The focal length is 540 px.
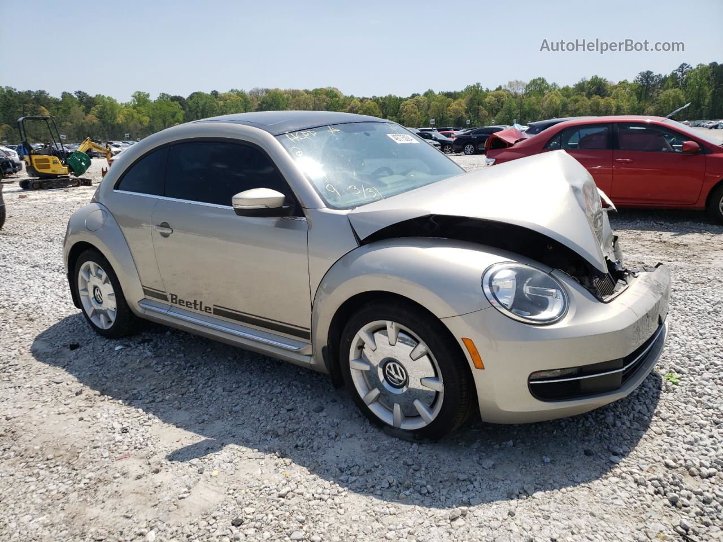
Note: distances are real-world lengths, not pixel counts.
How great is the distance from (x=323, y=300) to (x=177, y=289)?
135 centimetres

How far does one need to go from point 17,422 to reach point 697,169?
335 inches

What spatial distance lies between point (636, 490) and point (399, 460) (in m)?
1.08

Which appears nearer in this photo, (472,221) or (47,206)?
(472,221)

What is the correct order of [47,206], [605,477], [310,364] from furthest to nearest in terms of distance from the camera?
[47,206] → [310,364] → [605,477]

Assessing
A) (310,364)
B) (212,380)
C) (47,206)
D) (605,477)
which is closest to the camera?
(605,477)

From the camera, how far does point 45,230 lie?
33.8 ft

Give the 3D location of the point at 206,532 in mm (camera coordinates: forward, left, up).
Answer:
(2340, 672, -1132)

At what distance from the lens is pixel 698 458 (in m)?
2.60

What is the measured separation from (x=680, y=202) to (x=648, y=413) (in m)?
6.10

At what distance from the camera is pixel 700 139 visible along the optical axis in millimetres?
7848

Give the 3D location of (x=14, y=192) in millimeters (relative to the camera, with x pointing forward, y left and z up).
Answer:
(17625, 11306, 2552)

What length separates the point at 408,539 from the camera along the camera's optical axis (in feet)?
7.27

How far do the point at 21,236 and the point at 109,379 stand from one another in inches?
292

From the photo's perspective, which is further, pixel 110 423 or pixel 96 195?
pixel 96 195

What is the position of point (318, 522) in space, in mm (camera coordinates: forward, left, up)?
(2350, 188, -1095)

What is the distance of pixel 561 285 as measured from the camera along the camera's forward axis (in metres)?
2.54

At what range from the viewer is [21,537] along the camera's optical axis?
94.0 inches

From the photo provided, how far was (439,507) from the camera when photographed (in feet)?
7.82

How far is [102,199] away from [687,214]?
840 cm

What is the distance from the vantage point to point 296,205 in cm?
311

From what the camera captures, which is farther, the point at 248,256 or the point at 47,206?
the point at 47,206

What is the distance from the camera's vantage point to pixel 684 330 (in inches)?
161
